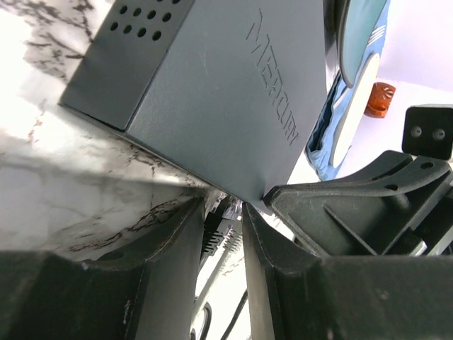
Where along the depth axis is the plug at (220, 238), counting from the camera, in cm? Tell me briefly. Looks like 16.7 centimeters.
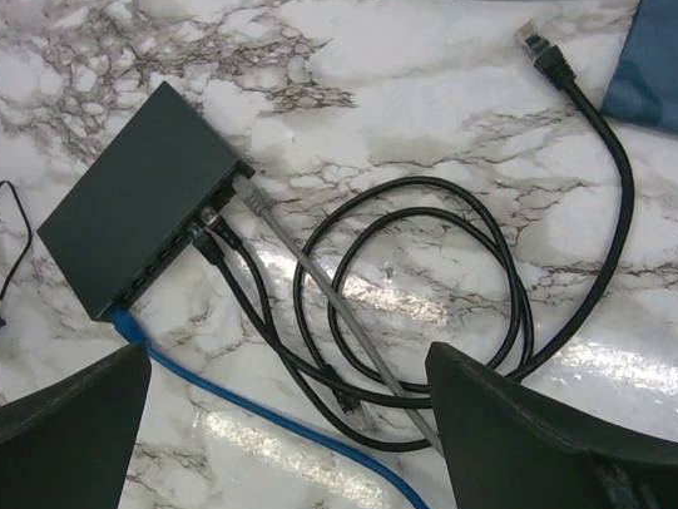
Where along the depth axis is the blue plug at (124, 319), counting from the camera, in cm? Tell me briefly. Looks like 35.2 centimeters.
